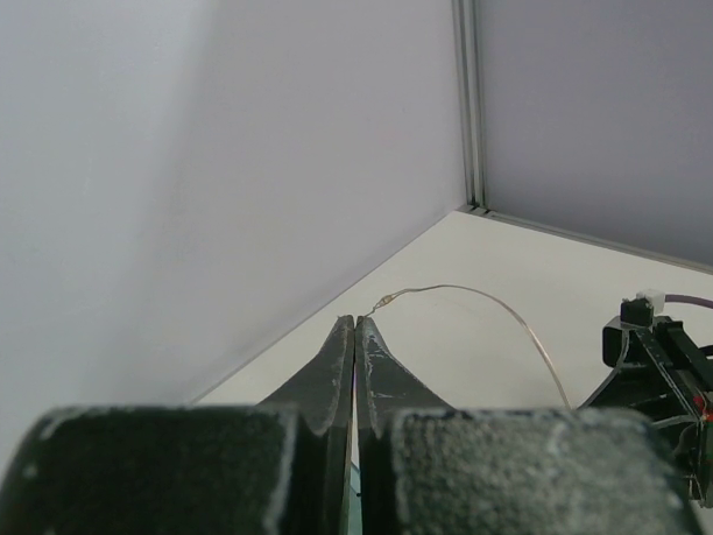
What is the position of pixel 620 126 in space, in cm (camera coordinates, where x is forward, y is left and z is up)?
(65.9, -38.7, 20.7)

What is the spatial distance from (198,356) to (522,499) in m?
0.607

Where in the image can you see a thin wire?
(498, 300)

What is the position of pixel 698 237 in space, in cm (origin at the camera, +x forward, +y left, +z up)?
(65.1, -49.8, 4.4)

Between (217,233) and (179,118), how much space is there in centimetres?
13.8

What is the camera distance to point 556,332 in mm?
556

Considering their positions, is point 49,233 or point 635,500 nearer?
point 635,500

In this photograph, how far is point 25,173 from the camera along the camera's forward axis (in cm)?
41.0

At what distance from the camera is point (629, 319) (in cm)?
36.8

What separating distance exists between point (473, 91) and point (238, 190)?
0.469 meters

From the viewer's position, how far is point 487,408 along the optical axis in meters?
0.486

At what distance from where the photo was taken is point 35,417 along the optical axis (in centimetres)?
47.6

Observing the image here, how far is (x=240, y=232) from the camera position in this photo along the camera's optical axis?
57.8cm

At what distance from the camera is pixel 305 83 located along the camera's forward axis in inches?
22.85

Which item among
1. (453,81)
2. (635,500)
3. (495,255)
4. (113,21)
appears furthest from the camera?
(453,81)

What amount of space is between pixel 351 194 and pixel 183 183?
0.257 m

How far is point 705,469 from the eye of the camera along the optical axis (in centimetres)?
25.2

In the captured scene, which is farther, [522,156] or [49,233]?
[522,156]
